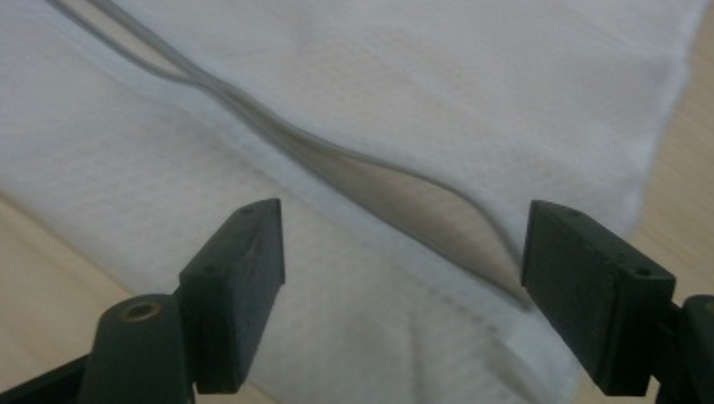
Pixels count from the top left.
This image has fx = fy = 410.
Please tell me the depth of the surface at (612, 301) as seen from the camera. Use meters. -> About 0.069 m.
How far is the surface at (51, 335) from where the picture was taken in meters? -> About 0.131 m.
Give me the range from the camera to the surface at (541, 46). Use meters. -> About 0.269 m.
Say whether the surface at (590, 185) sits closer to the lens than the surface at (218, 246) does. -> No.
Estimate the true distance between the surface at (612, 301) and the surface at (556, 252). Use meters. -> About 0.019 m.
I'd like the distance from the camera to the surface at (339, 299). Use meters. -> About 0.152 m.
